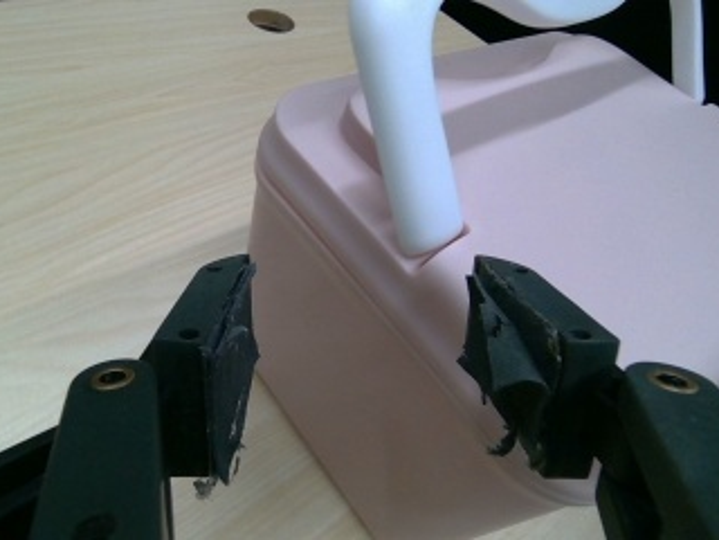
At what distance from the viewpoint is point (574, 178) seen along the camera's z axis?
0.18 metres

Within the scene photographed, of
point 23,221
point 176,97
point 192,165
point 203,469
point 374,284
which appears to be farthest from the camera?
point 176,97

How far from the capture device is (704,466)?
57 millimetres

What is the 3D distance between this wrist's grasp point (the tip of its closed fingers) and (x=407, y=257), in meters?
0.03

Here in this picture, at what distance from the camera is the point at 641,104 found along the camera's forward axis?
225mm

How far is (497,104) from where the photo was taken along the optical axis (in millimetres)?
192

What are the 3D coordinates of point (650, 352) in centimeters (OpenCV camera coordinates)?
(7.4, 2.1, 13.0)

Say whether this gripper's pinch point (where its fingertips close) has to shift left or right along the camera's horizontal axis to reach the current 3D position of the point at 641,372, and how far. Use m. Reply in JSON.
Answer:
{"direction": "right", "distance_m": 0.039}

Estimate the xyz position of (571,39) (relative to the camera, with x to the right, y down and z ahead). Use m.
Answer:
(0.103, -0.112, 0.245)

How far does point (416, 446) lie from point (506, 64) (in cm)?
16.1

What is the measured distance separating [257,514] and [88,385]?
0.18 meters

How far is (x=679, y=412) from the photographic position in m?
0.07

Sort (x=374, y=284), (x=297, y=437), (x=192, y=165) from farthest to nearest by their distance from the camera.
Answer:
(x=192, y=165) → (x=297, y=437) → (x=374, y=284)

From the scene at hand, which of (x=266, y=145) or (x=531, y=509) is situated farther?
(x=266, y=145)

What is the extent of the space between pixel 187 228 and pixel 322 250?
0.17 meters

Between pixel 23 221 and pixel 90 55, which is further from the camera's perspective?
pixel 90 55

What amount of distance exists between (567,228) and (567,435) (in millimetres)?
96

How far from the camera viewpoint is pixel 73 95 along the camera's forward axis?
347mm

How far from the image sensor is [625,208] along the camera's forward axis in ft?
0.58

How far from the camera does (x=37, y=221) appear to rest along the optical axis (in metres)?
0.27

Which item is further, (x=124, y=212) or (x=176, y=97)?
(x=176, y=97)

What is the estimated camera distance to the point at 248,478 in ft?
0.73

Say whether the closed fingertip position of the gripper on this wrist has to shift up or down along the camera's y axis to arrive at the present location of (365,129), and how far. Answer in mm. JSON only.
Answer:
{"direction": "up", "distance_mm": 52}

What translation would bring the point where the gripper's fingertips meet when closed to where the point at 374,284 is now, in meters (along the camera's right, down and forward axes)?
(0.003, -0.002, 0.034)

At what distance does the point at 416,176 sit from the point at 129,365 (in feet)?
0.29

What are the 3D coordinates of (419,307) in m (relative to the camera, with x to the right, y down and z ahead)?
(0.015, 0.010, 0.130)

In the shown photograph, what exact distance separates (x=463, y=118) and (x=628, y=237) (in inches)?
2.71
